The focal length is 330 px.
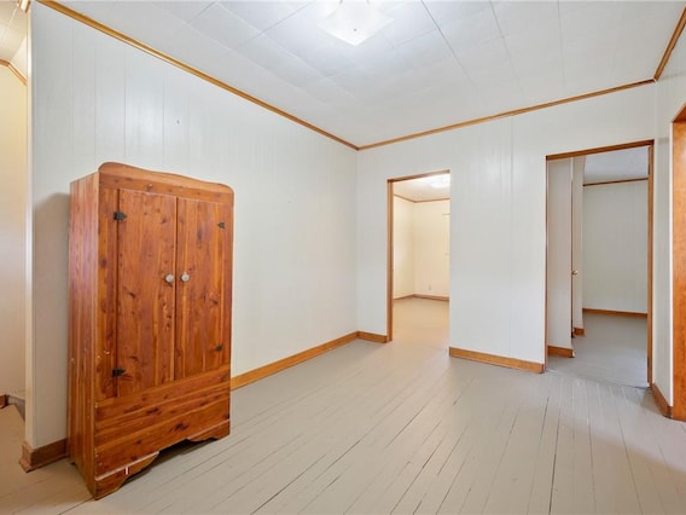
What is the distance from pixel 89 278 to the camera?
1780 mm

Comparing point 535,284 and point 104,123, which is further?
point 535,284

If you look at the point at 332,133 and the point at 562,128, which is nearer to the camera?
the point at 562,128

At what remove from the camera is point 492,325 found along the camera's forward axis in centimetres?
358

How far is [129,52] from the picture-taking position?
239 centimetres

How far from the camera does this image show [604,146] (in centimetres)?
295

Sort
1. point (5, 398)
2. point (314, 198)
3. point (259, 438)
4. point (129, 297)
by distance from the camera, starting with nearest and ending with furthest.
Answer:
1. point (129, 297)
2. point (259, 438)
3. point (5, 398)
4. point (314, 198)

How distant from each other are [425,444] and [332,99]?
10.0ft

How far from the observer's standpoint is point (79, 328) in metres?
1.92

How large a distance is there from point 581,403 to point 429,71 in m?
2.99

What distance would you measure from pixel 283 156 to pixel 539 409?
10.8 feet

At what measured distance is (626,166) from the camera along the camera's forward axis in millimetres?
5324

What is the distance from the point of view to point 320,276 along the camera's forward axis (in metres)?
4.03

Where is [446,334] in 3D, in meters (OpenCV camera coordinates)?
(1.56, 1.15, 4.87)

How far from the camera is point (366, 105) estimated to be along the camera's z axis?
132 inches

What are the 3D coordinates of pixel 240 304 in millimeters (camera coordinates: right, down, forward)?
(-939, 430, 3086)

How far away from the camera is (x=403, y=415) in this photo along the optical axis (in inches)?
97.3

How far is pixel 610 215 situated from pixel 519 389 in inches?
223

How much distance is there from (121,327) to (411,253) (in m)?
7.94

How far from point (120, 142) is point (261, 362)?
218 cm

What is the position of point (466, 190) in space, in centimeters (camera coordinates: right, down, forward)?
(143, -77, 373)

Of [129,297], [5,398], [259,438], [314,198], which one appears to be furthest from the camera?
[314,198]

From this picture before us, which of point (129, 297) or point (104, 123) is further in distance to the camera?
point (104, 123)
